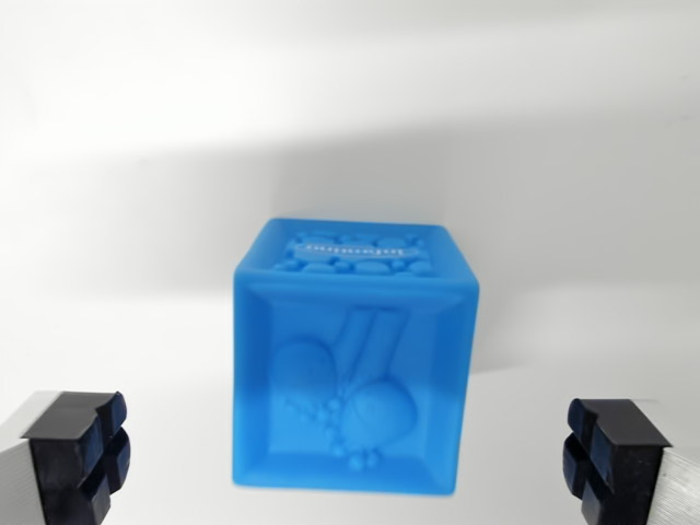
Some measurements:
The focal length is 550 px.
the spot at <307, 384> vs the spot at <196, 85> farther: spot at <196, 85>
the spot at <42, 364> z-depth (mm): 178
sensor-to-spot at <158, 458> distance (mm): 187
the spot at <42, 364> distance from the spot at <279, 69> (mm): 119
